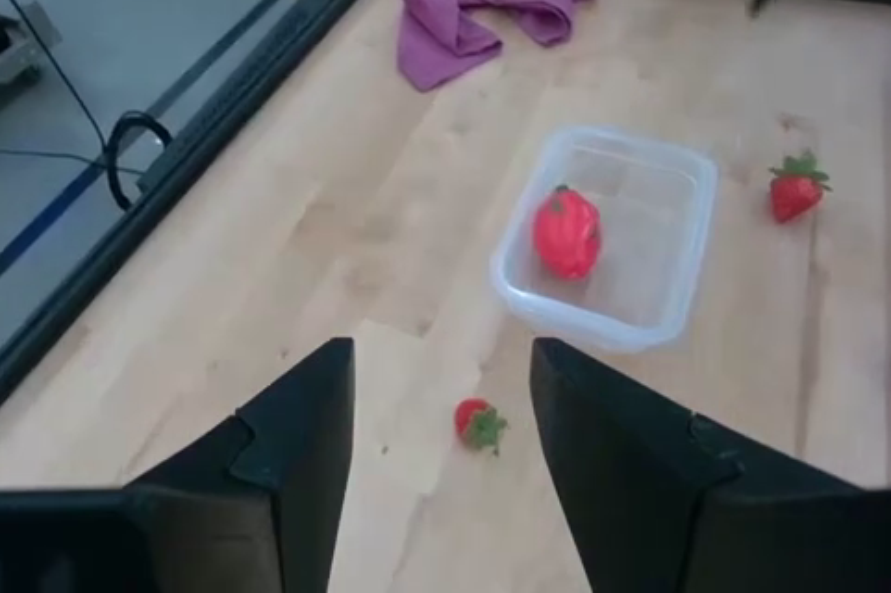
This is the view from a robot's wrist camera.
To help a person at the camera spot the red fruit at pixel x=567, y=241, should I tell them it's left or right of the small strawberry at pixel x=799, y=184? left
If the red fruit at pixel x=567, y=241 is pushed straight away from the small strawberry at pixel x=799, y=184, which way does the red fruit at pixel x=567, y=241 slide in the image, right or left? left
